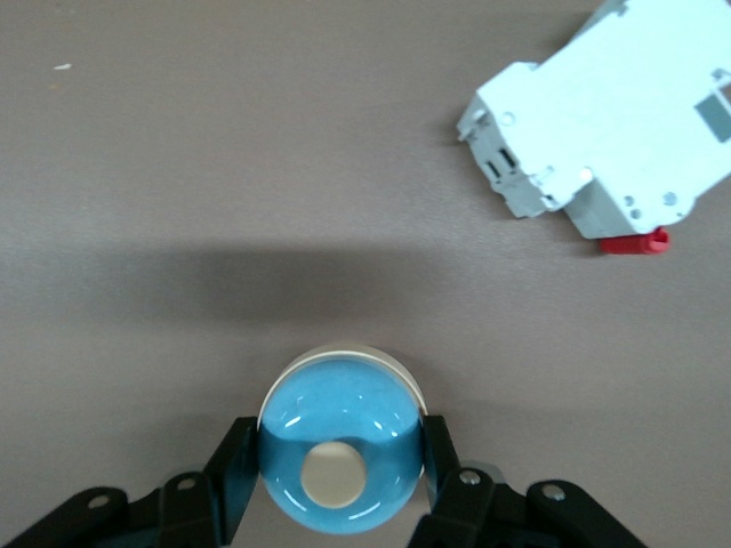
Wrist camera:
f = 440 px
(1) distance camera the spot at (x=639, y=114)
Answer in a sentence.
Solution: Seen from the camera, the spot at (x=639, y=114) lies at a depth of 0.132 m.
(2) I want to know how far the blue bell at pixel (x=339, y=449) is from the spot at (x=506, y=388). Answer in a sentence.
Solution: The blue bell at pixel (x=339, y=449) and the spot at (x=506, y=388) are 0.073 m apart.
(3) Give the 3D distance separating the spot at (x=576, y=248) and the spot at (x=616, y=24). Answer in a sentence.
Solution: The vector from the spot at (x=576, y=248) to the spot at (x=616, y=24) has a length of 0.075 m.
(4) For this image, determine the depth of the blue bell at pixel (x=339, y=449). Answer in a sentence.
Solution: The blue bell at pixel (x=339, y=449) is at a depth of 0.132 m.
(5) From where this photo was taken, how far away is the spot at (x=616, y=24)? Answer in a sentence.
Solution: Along the camera's viewing axis, the spot at (x=616, y=24) is 0.132 m out.
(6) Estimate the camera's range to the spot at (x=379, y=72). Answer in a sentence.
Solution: From the look of it, the spot at (x=379, y=72) is 0.166 m from the camera.
